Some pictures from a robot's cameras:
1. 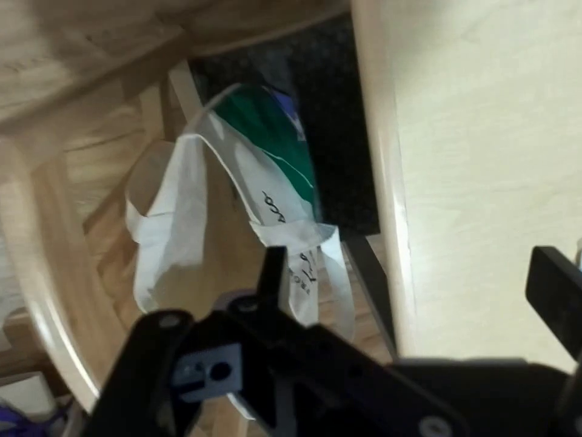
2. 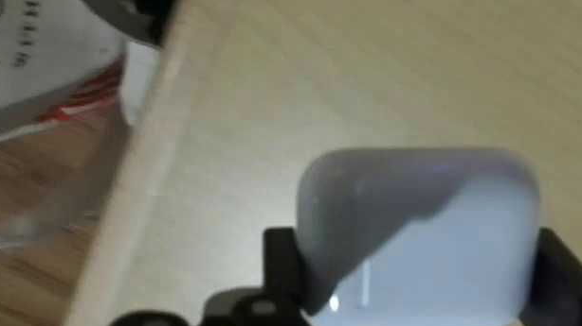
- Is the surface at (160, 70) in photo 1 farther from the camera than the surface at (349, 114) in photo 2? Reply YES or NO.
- YES.
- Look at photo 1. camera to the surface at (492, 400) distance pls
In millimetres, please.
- 84 mm.
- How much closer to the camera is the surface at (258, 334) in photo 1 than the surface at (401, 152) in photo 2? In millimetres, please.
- 51 mm.
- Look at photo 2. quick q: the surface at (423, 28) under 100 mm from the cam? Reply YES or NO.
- NO.
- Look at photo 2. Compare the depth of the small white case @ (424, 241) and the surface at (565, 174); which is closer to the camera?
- The small white case @ (424, 241).
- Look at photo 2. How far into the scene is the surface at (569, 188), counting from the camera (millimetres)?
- 277 mm.
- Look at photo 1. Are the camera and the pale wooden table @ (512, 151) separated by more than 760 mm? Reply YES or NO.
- NO.
